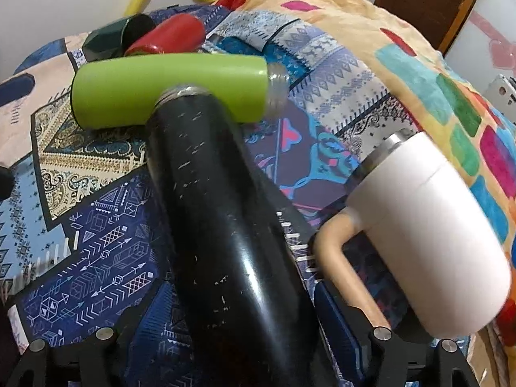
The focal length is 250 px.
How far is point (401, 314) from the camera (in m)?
0.154
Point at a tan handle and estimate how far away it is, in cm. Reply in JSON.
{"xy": [341, 226], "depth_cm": 15.5}
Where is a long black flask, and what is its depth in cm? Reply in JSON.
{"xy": [258, 341], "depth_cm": 8.8}
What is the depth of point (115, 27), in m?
0.189
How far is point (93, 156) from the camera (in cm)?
18.5
